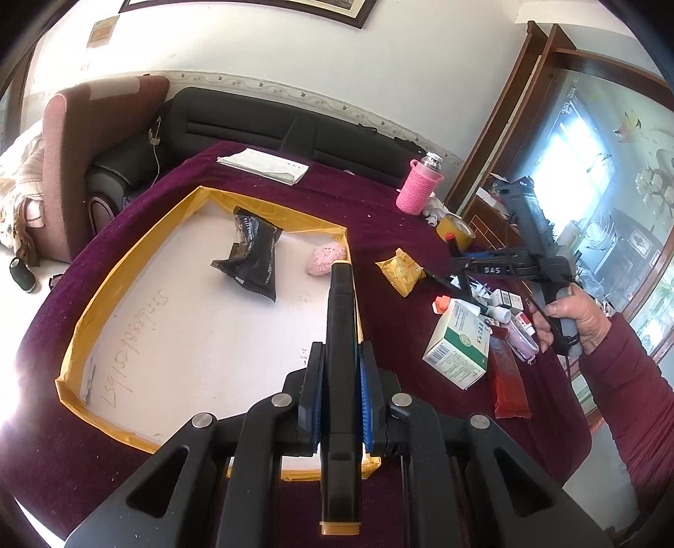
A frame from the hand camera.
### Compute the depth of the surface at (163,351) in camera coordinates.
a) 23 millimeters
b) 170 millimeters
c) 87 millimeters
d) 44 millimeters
b

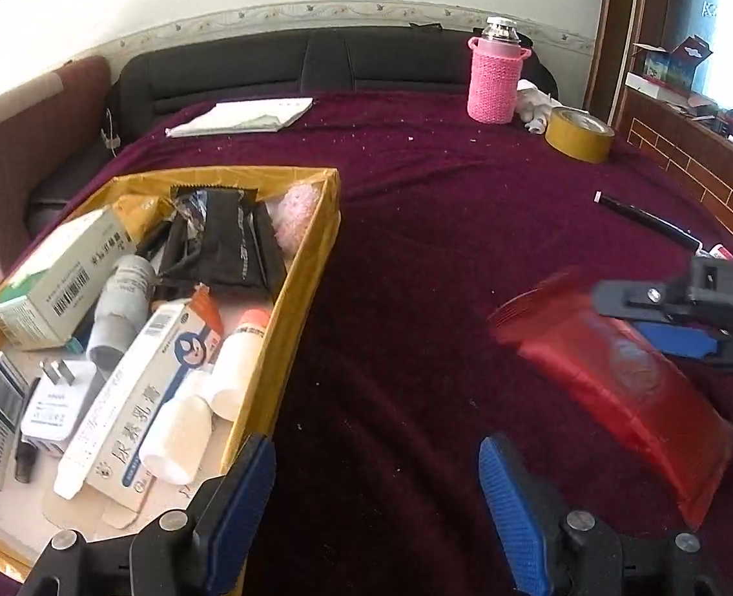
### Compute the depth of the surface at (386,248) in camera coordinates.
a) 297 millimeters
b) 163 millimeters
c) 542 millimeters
a

